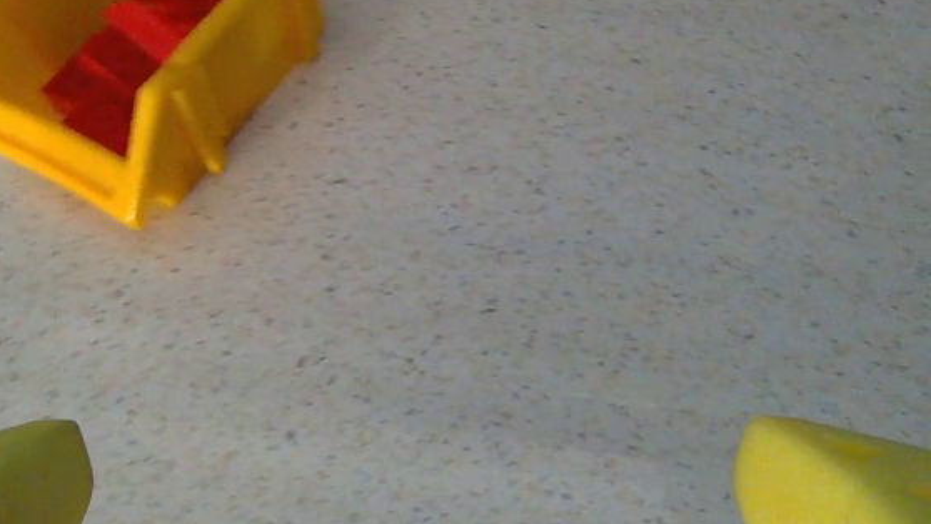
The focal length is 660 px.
> Point to the yellow bin, then give the depth in cm.
(224, 54), 30.9 cm
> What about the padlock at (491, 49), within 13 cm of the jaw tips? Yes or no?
Padlock not found.
